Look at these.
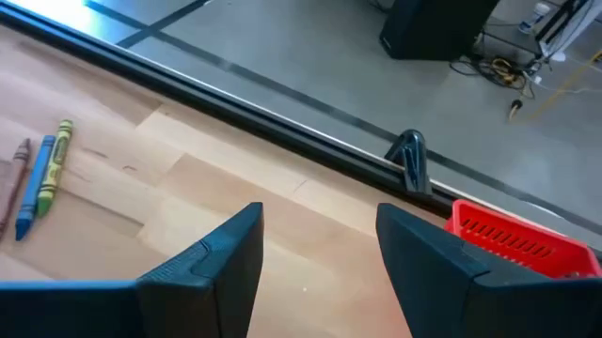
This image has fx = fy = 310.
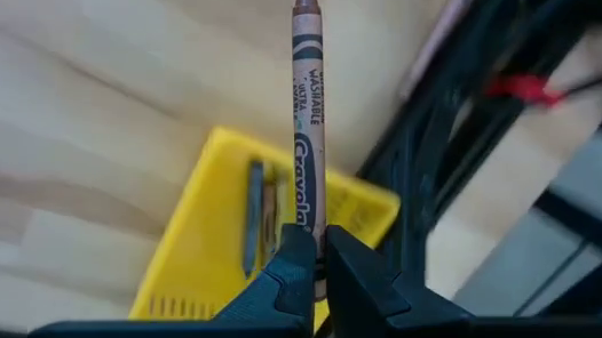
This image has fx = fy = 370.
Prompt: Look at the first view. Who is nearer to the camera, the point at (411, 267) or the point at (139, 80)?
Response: The point at (411, 267).

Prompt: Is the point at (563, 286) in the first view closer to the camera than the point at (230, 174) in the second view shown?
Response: Yes.

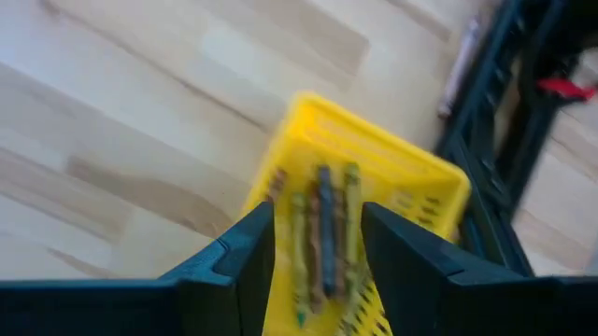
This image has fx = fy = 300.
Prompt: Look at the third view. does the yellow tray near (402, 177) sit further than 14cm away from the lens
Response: Yes.

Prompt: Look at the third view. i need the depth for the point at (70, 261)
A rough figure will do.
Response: 19cm.

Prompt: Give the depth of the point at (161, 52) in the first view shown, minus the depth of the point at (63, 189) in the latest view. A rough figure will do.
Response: 148cm.

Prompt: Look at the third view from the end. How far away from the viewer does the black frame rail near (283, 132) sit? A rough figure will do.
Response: 30cm.

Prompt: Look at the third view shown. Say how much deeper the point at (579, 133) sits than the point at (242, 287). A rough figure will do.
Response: 21cm.

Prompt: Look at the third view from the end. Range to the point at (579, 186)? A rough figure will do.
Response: 171cm.

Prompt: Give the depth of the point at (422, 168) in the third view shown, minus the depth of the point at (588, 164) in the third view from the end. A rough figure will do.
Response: -166cm.

